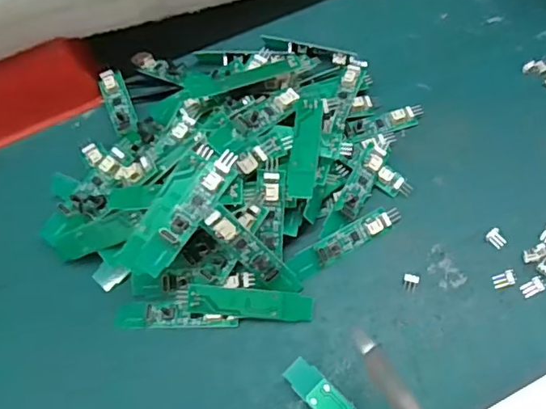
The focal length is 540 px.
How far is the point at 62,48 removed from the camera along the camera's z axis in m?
0.334

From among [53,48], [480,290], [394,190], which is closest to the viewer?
[480,290]

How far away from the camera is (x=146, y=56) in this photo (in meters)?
0.359

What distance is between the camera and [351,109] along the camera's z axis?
1.057 ft

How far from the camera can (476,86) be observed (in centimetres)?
33.1

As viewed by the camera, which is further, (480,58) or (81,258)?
(480,58)

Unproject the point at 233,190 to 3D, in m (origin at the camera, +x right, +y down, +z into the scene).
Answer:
(-0.018, -0.006, 0.269)

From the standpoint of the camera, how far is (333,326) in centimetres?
27.2

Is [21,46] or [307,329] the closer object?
[307,329]

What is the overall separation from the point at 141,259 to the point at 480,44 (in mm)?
250

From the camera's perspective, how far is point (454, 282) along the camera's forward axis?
10.82 inches

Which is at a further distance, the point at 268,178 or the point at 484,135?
the point at 484,135

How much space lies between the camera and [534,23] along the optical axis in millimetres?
347

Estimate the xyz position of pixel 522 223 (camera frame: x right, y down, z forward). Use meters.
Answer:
(0.140, 0.011, 0.283)

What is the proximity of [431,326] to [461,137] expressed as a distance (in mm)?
119

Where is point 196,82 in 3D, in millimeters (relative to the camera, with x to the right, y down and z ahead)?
(-42, -71, 334)

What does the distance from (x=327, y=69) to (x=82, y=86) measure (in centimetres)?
14.7

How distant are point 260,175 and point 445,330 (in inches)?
4.84

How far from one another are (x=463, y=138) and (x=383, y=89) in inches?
2.32

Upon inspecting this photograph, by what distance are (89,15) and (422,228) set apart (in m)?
0.214

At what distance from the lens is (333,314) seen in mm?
275

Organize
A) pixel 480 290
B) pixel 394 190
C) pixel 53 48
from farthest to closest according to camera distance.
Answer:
1. pixel 53 48
2. pixel 394 190
3. pixel 480 290

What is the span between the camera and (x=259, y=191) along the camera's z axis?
0.278 m
